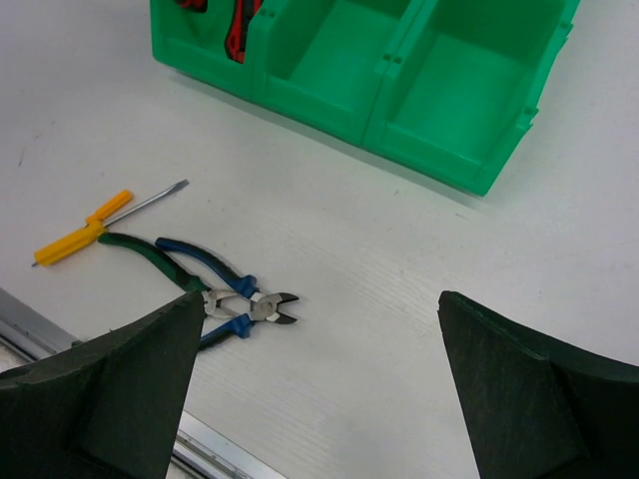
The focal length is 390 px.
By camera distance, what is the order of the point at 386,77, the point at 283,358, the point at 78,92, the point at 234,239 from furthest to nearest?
the point at 78,92
the point at 234,239
the point at 283,358
the point at 386,77

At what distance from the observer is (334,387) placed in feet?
1.091

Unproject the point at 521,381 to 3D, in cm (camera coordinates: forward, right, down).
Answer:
(8.7, 4.4, 3.1)

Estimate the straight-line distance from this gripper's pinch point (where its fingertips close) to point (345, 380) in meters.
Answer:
0.208

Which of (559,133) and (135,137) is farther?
(135,137)

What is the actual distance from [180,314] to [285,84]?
0.289 m

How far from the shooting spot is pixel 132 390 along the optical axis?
0.095 m

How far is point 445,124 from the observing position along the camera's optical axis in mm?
387

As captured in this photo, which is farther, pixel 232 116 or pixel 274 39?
pixel 232 116

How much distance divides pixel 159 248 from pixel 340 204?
176mm

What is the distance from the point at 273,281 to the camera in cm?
36.0

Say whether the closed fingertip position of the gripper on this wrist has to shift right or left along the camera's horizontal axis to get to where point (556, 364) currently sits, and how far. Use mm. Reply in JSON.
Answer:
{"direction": "right", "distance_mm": 49}

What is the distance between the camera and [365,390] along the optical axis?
330 mm

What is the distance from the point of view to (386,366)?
33.4 cm

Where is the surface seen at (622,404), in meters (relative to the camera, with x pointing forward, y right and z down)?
(0.058, 0.045, 0.024)

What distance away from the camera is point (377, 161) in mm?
385

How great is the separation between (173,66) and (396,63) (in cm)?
23.3

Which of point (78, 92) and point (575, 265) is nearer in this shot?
point (575, 265)

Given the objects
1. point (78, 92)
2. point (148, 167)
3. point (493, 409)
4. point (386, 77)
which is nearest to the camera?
point (493, 409)

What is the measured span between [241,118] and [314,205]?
0.410 feet

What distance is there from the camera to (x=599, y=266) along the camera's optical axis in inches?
13.52

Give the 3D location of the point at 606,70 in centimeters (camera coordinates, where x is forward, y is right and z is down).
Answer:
(39.6, 28.8, -17.5)

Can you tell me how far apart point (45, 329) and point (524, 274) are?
0.443 meters

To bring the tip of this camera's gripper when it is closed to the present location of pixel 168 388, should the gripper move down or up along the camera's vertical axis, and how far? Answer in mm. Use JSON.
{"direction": "down", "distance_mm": 20}

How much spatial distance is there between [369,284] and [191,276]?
161 mm

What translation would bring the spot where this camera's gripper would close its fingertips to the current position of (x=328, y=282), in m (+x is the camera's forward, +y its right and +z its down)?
(0.208, 0.006, 0.014)

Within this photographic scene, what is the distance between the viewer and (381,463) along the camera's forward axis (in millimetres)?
315
